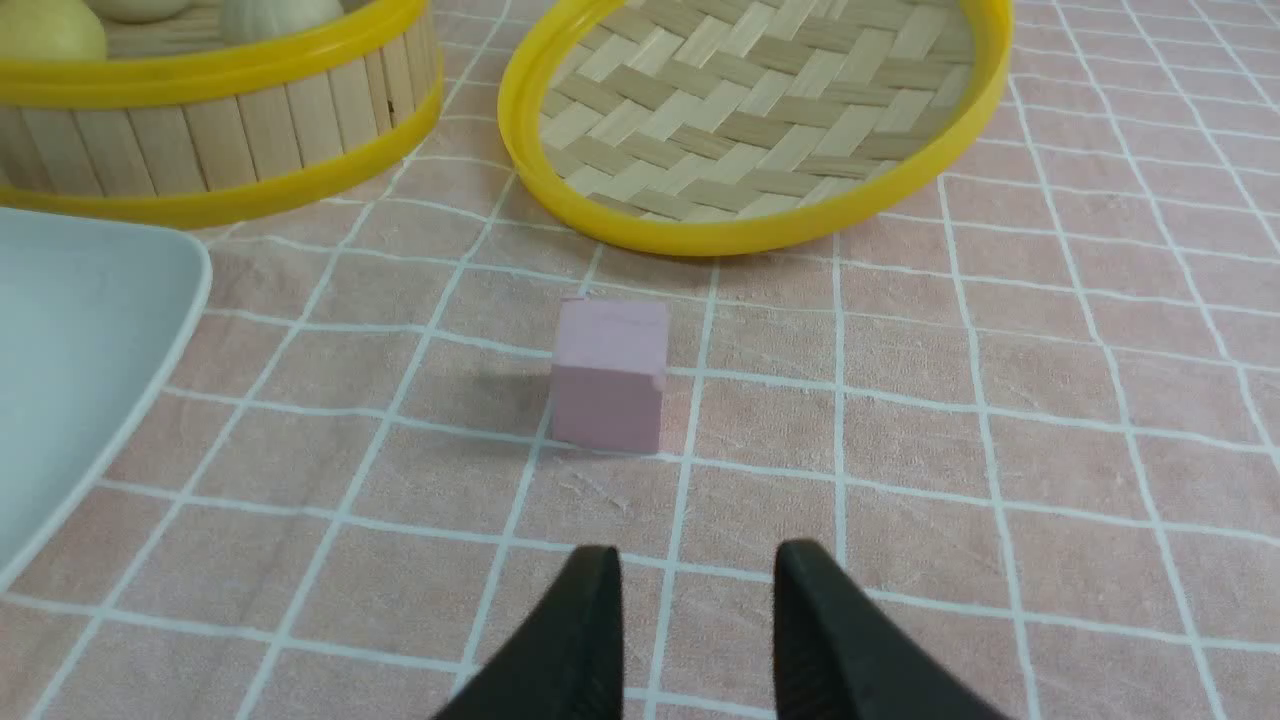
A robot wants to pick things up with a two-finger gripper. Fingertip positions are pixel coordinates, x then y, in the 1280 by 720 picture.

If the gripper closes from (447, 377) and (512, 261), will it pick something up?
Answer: No

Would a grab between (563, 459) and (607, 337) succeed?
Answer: Yes

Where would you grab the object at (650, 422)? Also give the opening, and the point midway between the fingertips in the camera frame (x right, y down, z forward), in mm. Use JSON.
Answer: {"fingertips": [[524, 392], [696, 402]], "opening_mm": 56, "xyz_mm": [-15, 7, 292]}

